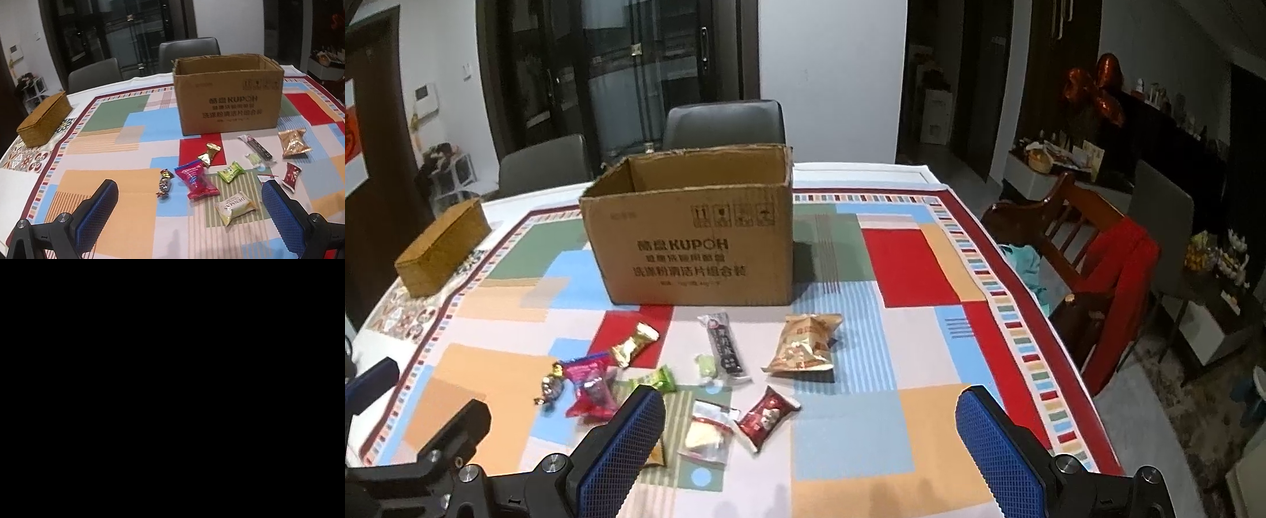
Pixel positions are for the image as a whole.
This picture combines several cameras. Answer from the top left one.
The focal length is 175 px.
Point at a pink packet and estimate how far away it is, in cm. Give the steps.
Pixel: (196, 179)
Opposite edges: (187, 163), (205, 197)
Size in the image = sqrt((205 - 187)^2 + (197 - 163)^2) = 38 px
True size ≈ 6.7 cm
Distance = focal length * true size / size in the image = 175 * 6.7 / 38 = 30.9 cm
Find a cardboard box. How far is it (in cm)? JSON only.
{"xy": [229, 97], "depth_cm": 34.7}
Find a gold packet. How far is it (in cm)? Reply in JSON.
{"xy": [294, 142], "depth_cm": 31.3}
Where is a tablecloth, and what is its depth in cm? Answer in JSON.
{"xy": [131, 203], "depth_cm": 29.0}
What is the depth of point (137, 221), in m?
0.26
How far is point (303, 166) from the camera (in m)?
0.30
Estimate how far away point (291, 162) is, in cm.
31.2
